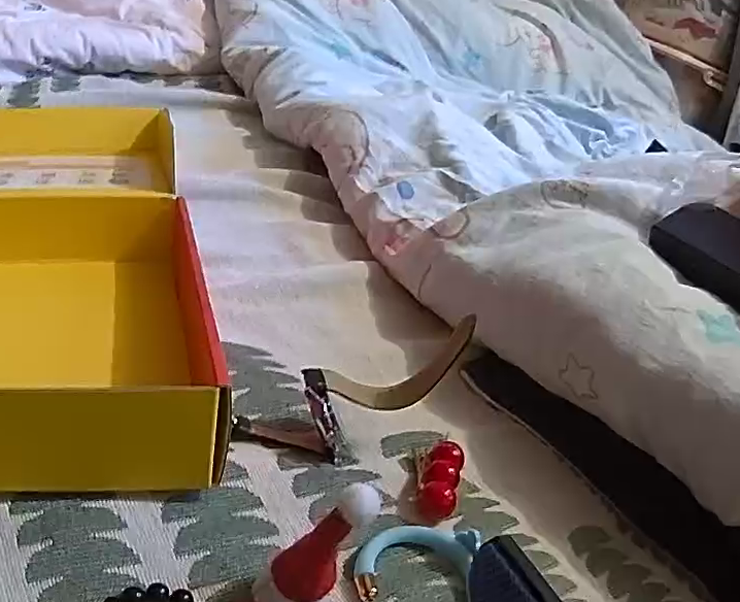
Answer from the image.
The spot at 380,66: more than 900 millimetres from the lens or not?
yes

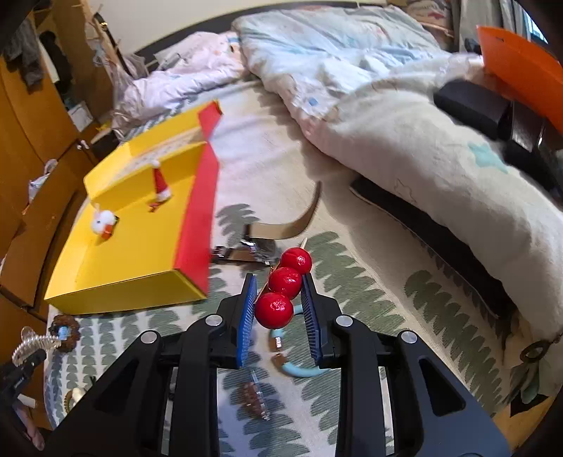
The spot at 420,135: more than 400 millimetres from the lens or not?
no

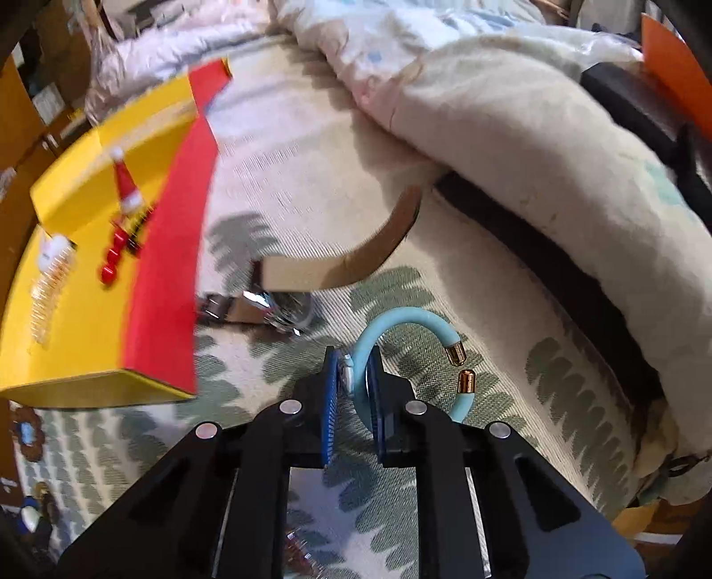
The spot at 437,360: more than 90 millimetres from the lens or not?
yes

